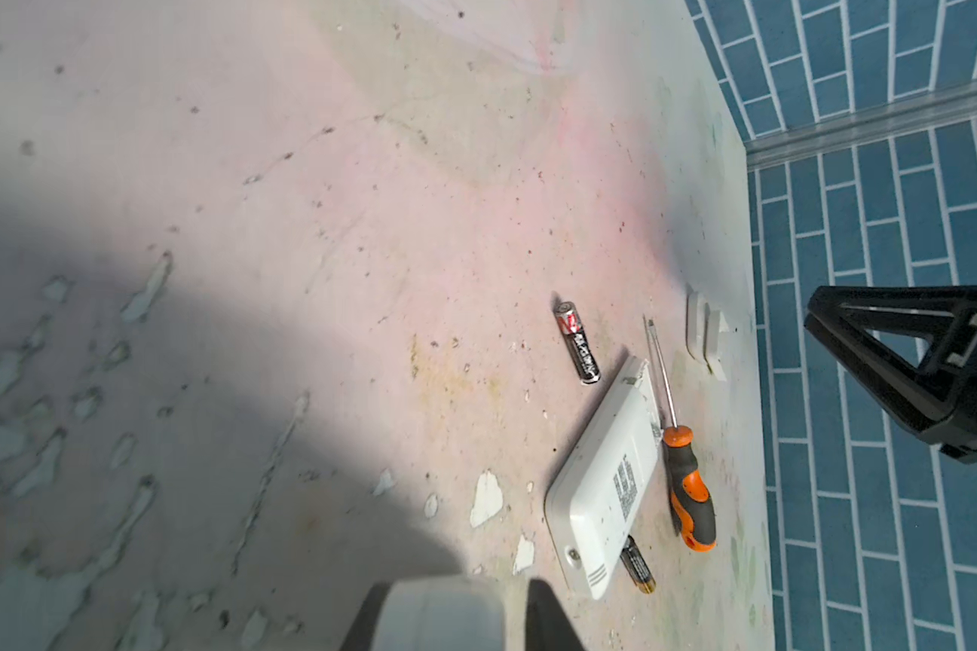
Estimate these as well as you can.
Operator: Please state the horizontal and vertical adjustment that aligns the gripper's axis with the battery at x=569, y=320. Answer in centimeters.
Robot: 5.7 cm right, then 2.7 cm down
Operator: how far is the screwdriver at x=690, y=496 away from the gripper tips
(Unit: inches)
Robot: 12.0 in
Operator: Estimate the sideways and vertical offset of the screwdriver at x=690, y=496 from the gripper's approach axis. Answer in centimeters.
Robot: 16.2 cm right, then 17.2 cm down
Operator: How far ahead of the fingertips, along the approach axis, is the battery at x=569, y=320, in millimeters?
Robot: 155 mm
